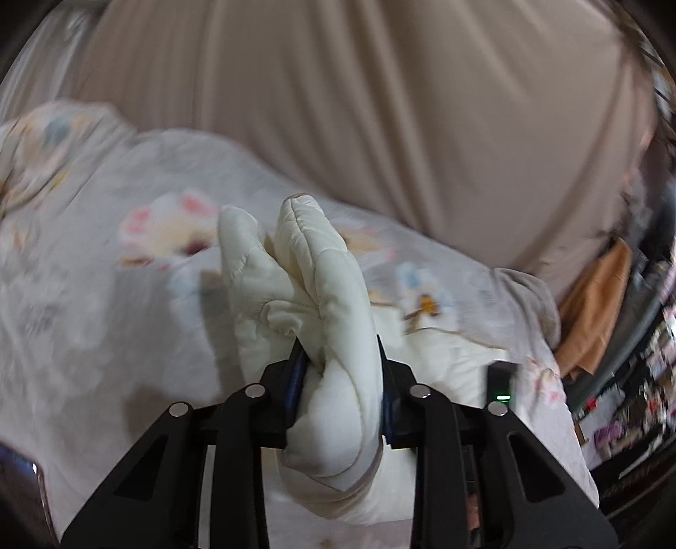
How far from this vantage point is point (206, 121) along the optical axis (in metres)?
0.442

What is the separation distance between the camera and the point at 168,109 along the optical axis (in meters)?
0.400

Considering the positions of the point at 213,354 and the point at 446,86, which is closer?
the point at 213,354

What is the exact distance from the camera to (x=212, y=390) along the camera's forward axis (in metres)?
0.225

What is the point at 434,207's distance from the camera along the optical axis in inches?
23.33

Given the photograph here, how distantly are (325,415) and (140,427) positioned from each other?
216 millimetres

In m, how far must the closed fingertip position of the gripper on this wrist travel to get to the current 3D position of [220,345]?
0.195

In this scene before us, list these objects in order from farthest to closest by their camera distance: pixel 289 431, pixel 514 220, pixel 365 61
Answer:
pixel 514 220, pixel 365 61, pixel 289 431

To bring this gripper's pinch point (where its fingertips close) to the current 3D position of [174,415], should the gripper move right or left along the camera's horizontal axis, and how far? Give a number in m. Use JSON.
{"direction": "left", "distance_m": 0.050}

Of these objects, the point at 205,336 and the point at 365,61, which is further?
the point at 365,61

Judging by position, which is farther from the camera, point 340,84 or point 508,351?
point 508,351

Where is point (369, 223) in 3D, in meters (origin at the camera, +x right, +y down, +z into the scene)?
(0.074, -0.124, 0.585)

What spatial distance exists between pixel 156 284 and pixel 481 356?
478 millimetres

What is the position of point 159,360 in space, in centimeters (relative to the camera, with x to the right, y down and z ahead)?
(-18.5, 8.6, 21.7)

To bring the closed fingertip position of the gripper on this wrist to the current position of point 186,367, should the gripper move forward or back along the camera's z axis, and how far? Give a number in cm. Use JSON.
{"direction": "forward", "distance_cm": 9.8}

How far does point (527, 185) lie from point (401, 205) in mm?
354

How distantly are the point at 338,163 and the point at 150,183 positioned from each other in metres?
0.385

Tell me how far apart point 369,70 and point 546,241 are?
0.688m

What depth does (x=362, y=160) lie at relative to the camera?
51.4 cm

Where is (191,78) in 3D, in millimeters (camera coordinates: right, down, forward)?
(-301, -413, 358)

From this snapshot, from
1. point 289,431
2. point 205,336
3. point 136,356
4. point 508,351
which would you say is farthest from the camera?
point 508,351

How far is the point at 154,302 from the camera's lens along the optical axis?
0.263 meters

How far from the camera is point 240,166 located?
1.585ft

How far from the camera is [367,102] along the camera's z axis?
414 millimetres

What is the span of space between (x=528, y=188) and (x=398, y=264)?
43.0 centimetres

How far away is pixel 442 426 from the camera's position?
0.060m

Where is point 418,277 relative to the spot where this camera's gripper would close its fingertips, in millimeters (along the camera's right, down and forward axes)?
(170, -36, 398)
